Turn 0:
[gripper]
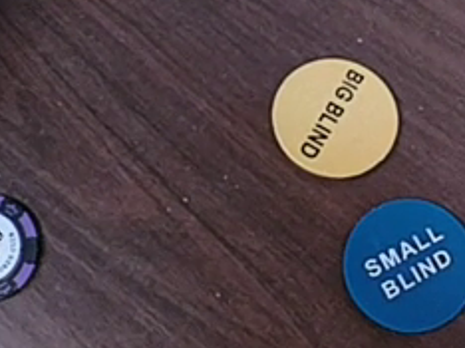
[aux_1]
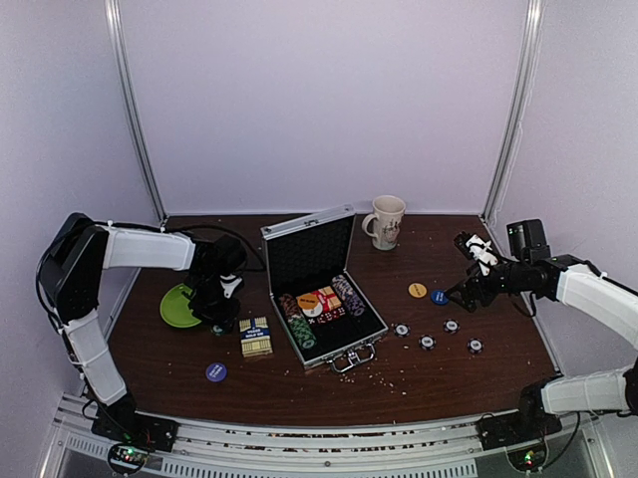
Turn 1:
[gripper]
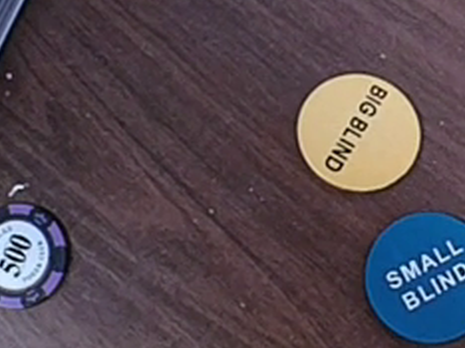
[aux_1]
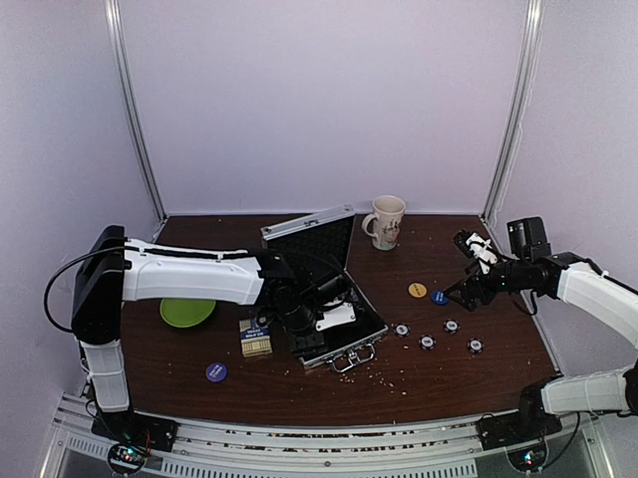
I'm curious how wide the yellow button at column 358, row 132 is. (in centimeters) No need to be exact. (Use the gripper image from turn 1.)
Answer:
5 cm
